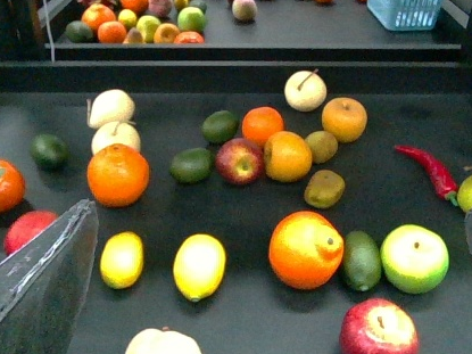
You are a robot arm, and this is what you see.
Rebuilding this photo as paper cutout layers, should the red apple near x=378, y=339 be placed behind the red chilli?
no
When handing tools across in bottom-to-top image order, which of the green apple near x=414, y=258 or the red chilli passes over first?
the green apple
Which fits the blank to make this true, farther from or closer to: 'the red chilli is ___ the camera than the red apple near x=378, y=339'?
farther from
Where, right or left, would the red apple near x=378, y=339 be in a left-right mirrored copy of the picture?
left
